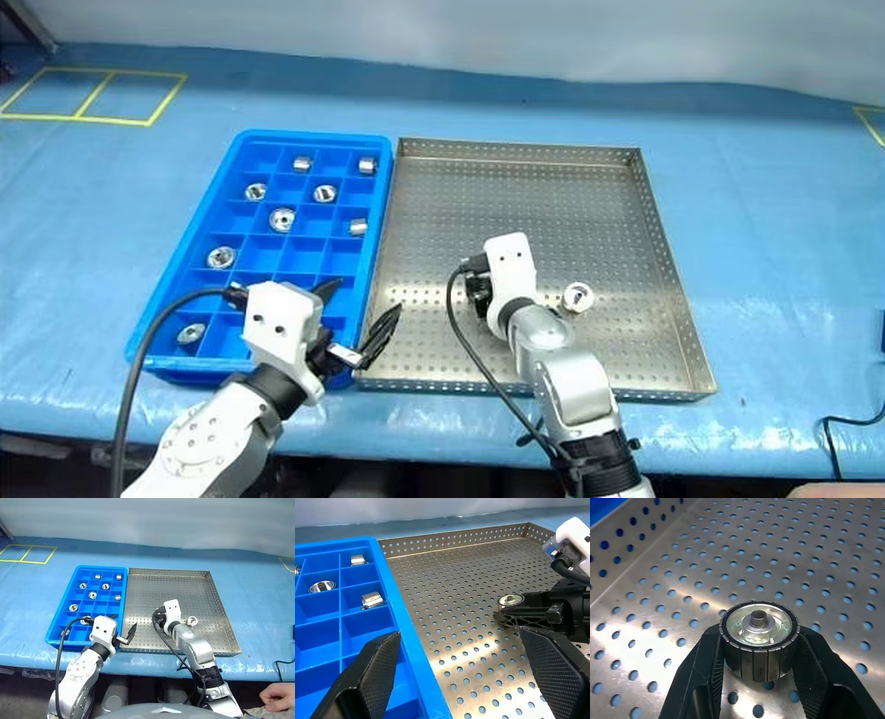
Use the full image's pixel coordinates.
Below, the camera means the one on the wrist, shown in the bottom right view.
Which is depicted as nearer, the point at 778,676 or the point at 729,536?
the point at 778,676

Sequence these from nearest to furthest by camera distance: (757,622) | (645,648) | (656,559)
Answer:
(757,622) → (645,648) → (656,559)

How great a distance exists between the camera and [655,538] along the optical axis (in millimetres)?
190

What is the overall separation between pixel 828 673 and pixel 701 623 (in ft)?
0.31

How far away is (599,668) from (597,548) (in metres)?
0.09

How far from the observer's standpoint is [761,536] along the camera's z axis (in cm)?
18.4

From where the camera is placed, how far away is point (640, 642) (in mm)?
130

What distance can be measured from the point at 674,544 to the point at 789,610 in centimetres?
14.6

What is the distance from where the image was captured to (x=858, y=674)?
11.3 centimetres

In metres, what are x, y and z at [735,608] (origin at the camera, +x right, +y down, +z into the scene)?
(0.000, 0.000, 0.099)

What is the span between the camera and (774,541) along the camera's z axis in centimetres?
17.9

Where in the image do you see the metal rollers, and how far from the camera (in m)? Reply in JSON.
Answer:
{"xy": [757, 625], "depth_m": 0.083}

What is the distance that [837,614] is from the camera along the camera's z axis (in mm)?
133

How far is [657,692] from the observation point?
112mm

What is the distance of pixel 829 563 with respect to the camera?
0.16 m

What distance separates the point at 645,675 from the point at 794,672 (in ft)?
0.31

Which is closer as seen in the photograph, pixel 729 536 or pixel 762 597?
pixel 762 597

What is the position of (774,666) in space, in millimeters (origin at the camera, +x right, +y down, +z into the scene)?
(18, 26, 81)
